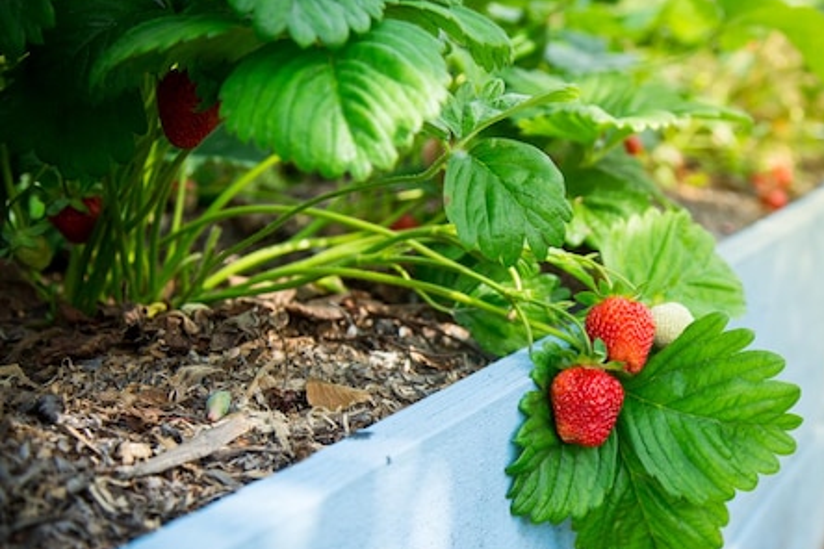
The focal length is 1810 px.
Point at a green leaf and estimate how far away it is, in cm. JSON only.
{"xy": [338, 99], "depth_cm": 63.3}
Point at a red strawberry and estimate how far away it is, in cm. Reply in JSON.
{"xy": [184, 112], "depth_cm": 71.8}
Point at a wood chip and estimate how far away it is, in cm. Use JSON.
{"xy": [195, 447], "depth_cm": 67.7}
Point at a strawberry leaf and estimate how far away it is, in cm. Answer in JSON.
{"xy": [659, 451], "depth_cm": 73.0}
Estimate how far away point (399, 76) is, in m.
0.64
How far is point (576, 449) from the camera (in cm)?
73.8
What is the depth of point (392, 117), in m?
0.63
